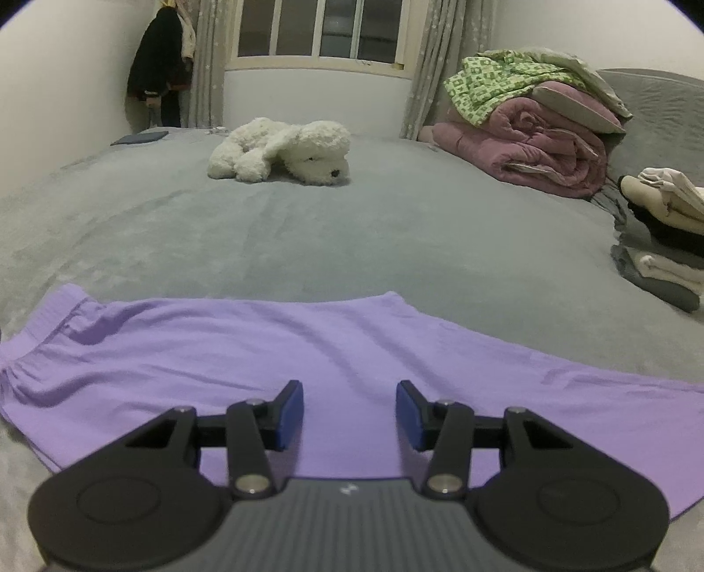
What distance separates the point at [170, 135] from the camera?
114.3 cm
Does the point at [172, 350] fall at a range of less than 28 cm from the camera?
yes
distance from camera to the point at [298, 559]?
4.0 cm
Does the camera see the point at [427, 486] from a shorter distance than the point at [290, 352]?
yes
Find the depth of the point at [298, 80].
202.8 cm
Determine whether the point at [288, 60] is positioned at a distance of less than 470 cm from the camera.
yes
